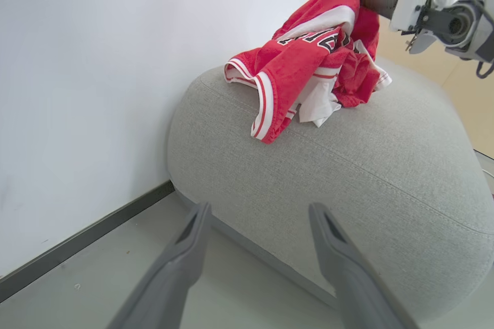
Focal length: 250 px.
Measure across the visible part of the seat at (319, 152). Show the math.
True size: about 49.7 cm
Edge pixels: (202, 74), (490, 268)
Apparent size = sqrt((490 - 202)^2 + (268 - 74)^2) = 347 px
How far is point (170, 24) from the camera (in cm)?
36.7
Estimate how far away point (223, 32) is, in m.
0.477
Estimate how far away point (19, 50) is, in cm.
23.3
